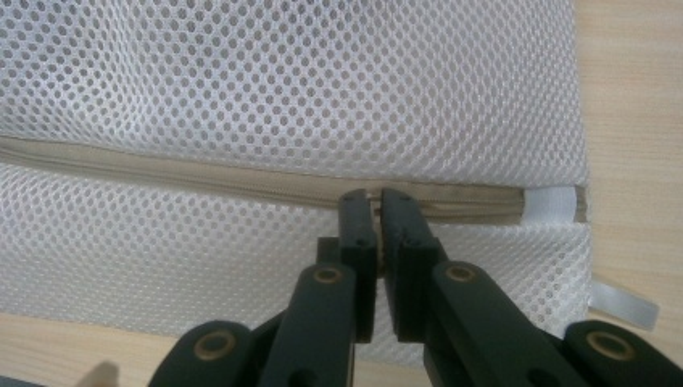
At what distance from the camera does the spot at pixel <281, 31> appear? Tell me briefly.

The spot at pixel <281, 31> appears at a camera distance of 111mm.

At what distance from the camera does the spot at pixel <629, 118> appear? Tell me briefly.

The spot at pixel <629, 118> appears at a camera distance of 146mm.

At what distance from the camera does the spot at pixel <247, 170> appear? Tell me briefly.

The spot at pixel <247, 170> appears at a camera distance of 121mm.

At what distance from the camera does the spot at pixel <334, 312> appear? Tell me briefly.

The spot at pixel <334, 312> appears at a camera distance of 61mm.

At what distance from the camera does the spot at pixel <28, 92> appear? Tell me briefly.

The spot at pixel <28, 92> appears at a camera distance of 130mm.

